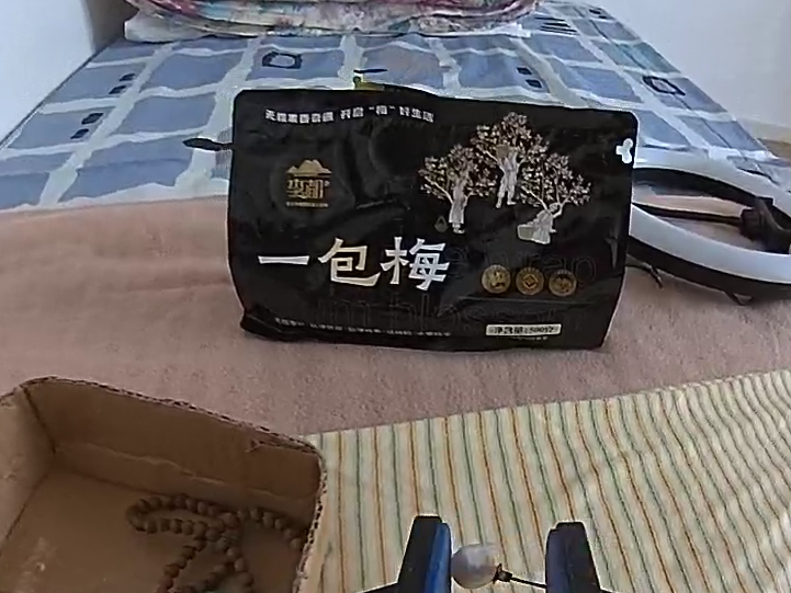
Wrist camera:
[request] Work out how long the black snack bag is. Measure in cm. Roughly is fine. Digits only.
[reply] 23
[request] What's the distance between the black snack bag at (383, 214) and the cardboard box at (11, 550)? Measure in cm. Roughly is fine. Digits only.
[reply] 27
